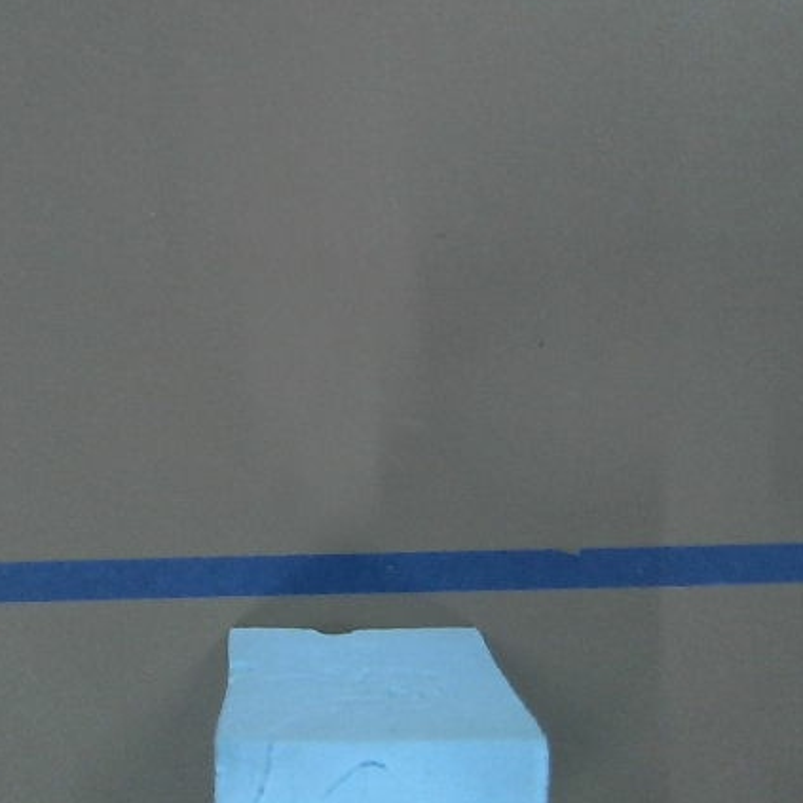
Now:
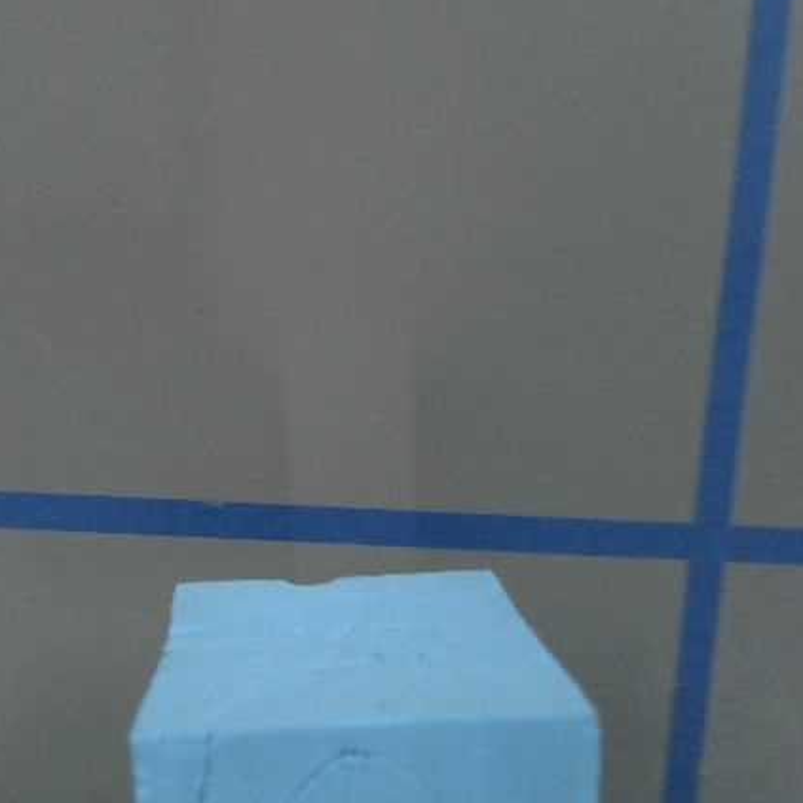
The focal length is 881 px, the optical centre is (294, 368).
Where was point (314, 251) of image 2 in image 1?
[663, 271]
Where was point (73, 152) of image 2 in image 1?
[400, 183]
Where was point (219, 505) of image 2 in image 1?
[572, 552]
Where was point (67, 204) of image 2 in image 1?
[396, 238]
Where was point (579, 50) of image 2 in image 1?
out of view
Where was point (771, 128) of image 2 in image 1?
out of view
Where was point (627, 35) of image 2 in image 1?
out of view
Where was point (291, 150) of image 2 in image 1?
[634, 165]
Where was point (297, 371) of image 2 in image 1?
[650, 401]
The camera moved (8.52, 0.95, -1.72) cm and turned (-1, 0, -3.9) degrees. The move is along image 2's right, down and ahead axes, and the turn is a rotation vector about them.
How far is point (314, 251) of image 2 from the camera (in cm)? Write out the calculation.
Same point in image 1: (663, 271)
Lens distortion: small
With the camera's turn undone = (663, 271) rotated by (1, 0, 3.9) degrees = (670, 281)
Disparity in x = 670 - 314 = 356 px
Pixels from centre = 670 - 294 = 376 px
Depth = (focal length * move right - pixels from centre * move ahead) / disparity = (881 * 8.52 - 376 * (-1.72)) / 356 = (7506.12 - (-646.72)) / 356 = 8152.84 / 356 = 22.9 cm
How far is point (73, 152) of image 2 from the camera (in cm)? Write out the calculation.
Same point in image 1: (400, 183)
Lens distortion: small
With the camera's turn undone = (400, 183) rotated by (1, 0, 3.9) degrees = (413, 175)
Disparity in x = 413 - 73 = 340 px
Pixels from centre = 413 - 294 = 119 px
Depth = (focal length * move right - pixels from centre * move ahead) / disparity = (881 * 8.52 - 119 * (-1.72)) / 340 = (7506.12 - (-204.68)) / 340 = 7710.8 / 340 = 22.7 cm
